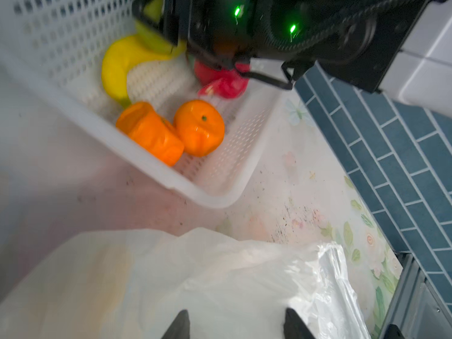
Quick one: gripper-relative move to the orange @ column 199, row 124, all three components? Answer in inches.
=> 1.9 to the left / 1.8 up / 8.6 forward
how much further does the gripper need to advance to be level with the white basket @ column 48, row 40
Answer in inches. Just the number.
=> 7.6
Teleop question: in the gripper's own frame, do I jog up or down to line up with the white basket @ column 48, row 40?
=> up
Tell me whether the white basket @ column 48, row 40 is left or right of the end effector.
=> left
